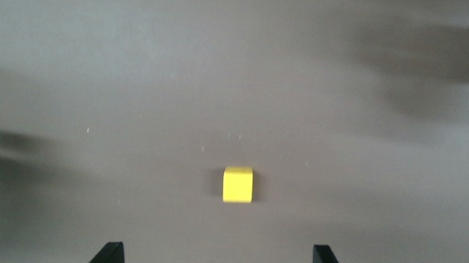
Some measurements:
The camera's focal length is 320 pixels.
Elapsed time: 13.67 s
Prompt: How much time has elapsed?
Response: The elapsed time is 13.67 s.

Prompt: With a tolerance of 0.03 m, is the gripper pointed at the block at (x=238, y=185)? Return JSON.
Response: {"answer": false}

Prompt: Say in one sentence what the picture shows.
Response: The picture shows a single yellow block on a plain grey-brown surface, with the dark tips of a gripper at the bottom edge.

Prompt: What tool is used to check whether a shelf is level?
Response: A spirit level

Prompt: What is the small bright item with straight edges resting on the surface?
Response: A yellow block

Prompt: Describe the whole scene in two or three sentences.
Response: A yellow block sits alone on a plain grey-brown surface marked with a few small pale specks. Soft shadows fall across the left and upper right, and two dark gripper tips show at the bottom edge.

